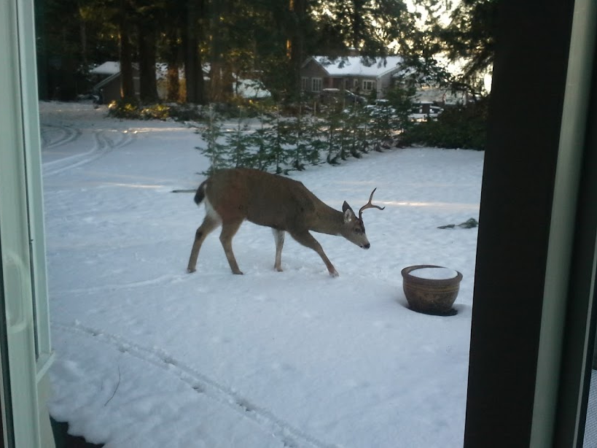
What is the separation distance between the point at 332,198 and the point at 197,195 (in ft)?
2.34

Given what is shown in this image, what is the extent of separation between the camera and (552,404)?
20.1 inches

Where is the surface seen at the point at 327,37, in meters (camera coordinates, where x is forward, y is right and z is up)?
(1.94, 0.09, 0.56)

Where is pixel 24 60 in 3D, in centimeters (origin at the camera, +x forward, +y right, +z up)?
(100, -42, 25)

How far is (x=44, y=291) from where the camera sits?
1.30 meters

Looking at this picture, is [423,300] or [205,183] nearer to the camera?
[423,300]

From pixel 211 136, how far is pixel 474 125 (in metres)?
1.55

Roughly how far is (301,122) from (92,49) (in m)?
1.00

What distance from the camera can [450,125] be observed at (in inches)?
73.7

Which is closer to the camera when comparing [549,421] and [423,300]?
[549,421]

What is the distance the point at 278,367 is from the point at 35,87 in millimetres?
1244

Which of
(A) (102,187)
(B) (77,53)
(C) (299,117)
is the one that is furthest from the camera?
(A) (102,187)

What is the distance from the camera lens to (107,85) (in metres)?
1.70

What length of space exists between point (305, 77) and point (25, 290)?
1.30 metres

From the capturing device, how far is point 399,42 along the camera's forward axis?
6.04ft

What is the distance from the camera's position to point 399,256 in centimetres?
330

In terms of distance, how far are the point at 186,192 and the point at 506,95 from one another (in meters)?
3.37

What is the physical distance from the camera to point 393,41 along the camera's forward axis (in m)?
1.85

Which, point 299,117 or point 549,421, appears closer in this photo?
point 549,421

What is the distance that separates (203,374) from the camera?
206 cm

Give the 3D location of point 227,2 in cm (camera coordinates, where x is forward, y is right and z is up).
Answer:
(227, -25, 78)

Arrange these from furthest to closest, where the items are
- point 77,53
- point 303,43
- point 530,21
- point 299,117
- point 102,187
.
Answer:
point 102,187 > point 299,117 > point 303,43 > point 77,53 > point 530,21

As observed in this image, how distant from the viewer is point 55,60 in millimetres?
1422
